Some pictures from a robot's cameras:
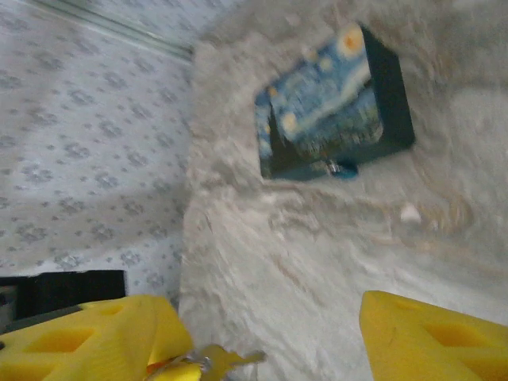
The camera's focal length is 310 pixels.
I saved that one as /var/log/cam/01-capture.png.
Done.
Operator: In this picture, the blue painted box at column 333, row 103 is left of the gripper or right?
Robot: The side of the gripper that the blue painted box at column 333, row 103 is on is the right.
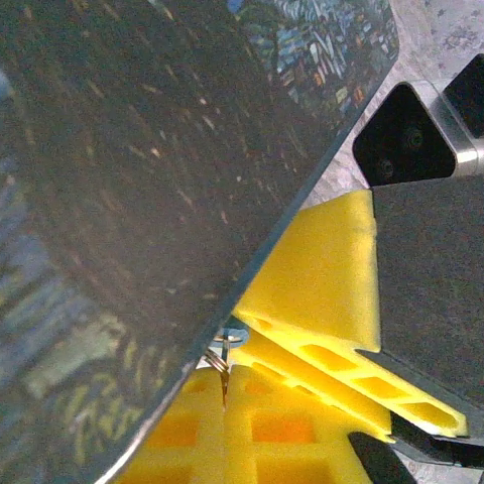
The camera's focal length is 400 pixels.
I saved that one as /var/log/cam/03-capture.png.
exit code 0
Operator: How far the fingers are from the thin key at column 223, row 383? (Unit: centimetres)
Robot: Right now, the thin key at column 223, row 383 is 1.3 centimetres from the gripper tips.
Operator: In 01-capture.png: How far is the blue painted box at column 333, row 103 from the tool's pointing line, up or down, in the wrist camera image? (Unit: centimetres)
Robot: Relative to where the jaws point in the wrist view, the blue painted box at column 333, row 103 is 1.6 centimetres up.
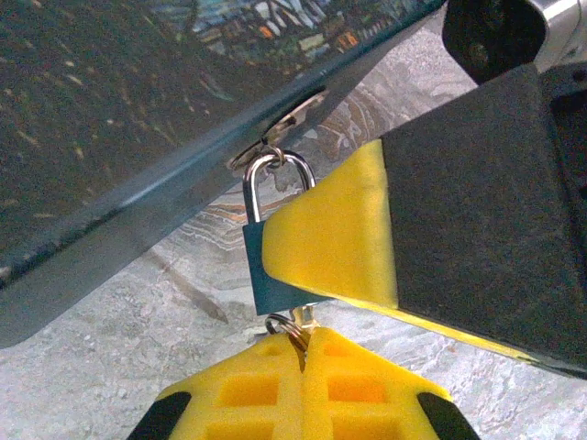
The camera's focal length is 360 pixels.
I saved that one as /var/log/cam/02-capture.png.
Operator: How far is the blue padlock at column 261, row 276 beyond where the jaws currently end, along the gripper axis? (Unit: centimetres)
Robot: The remaining forward travel before the fingers are even with the blue padlock at column 261, row 276 is 1.2 centimetres.
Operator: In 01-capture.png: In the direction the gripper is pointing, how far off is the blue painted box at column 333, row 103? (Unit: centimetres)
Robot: Looking down the gripper's axis, the fingertips are behind the blue painted box at column 333, row 103 by 26.7 centimetres.
